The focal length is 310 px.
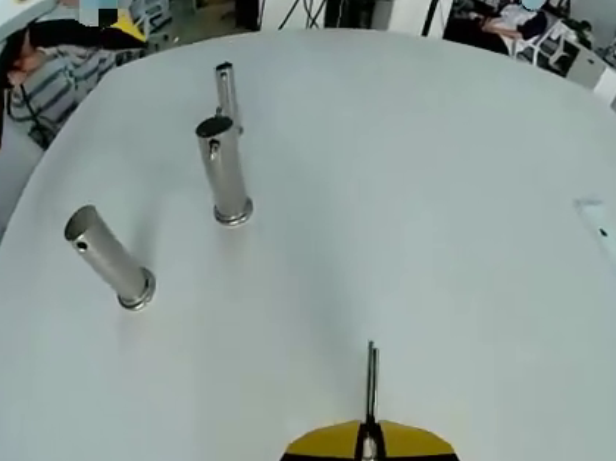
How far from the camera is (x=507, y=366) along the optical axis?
0.13 m

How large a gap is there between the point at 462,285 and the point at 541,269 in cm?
7.3

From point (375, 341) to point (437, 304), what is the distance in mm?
43

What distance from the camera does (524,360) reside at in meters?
0.14

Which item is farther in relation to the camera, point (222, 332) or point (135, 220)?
point (135, 220)

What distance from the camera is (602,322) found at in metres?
0.14

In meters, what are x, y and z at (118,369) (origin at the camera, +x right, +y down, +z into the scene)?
(-0.108, 0.069, 0.136)

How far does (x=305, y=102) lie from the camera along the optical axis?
0.944 ft

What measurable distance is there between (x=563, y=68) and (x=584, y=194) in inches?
136.06

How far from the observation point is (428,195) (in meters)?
0.21

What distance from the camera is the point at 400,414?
0.12m

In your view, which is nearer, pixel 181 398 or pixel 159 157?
pixel 181 398

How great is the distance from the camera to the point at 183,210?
0.20 metres

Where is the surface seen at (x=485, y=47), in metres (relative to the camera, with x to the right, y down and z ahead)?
(1.177, -1.399, 1.695)

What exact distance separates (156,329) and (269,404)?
75 millimetres

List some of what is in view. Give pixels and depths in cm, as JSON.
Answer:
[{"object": "thin cotter pin", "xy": [371, 375], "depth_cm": 13.2}]

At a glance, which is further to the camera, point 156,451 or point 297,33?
point 297,33

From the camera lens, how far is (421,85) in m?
0.33
